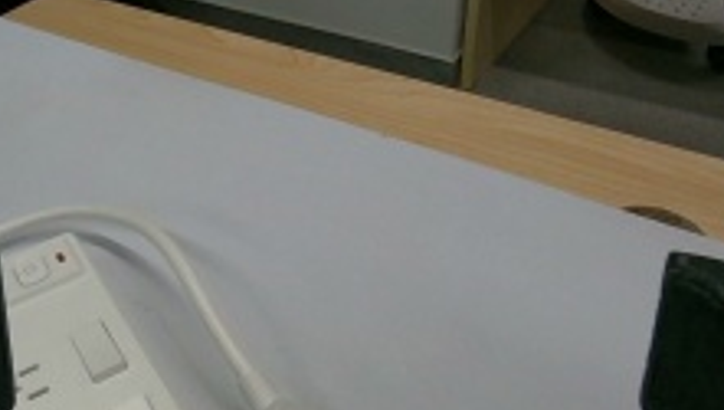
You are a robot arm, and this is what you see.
How far away from the viewer does pixel 381,100 sit (millimeters)? Just the number.
Answer:
486
How far away from the viewer does pixel 673,106 sit (millimeters)? Just the number.
Answer:
1571
How far away from the viewer does pixel 548,1 sit (millimeters)? Just the number.
Answer:
1957
